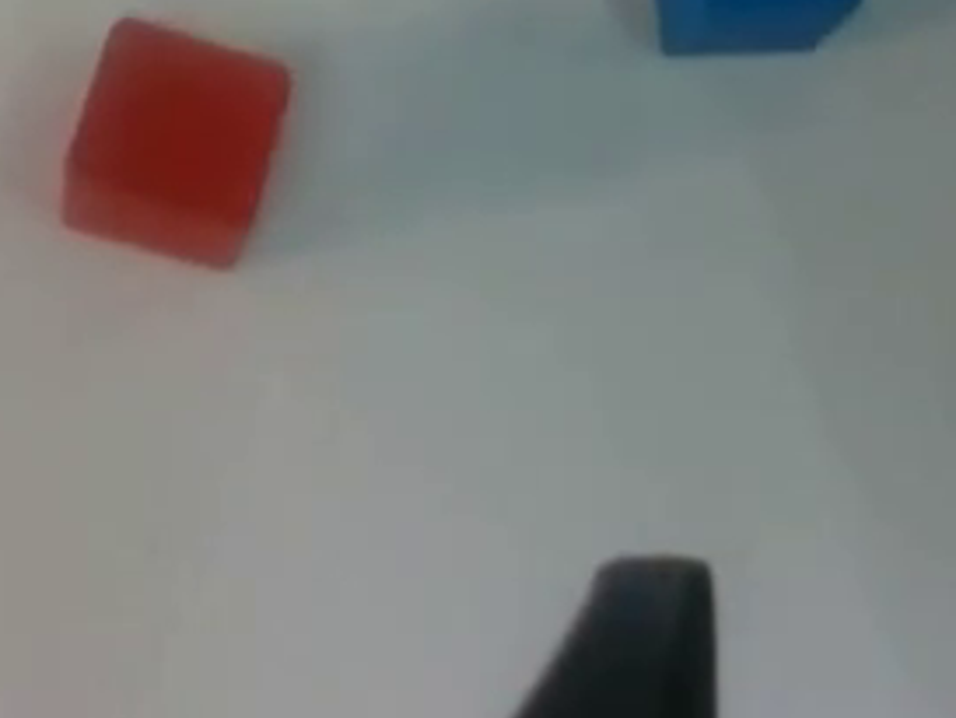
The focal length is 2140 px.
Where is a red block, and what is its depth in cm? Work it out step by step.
Pixel: (180, 124)
Opposite edges: (145, 245), (202, 43)
Apparent size = sqrt((202 - 145)^2 + (245 - 43)^2) = 210 px
True size: about 3.4 cm
Depth = focal length * true size / apparent size = 2140 * 3.4 / 210 = 34.6 cm
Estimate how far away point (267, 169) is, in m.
0.33
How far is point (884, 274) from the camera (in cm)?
39.2
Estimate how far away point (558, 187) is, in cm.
37.7
